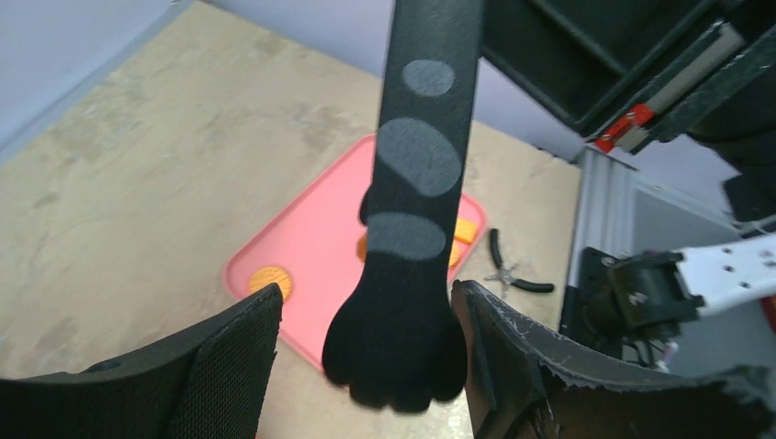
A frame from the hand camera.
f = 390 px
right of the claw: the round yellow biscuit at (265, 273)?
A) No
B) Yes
A
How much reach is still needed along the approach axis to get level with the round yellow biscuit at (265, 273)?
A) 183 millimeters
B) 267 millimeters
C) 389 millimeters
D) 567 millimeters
A
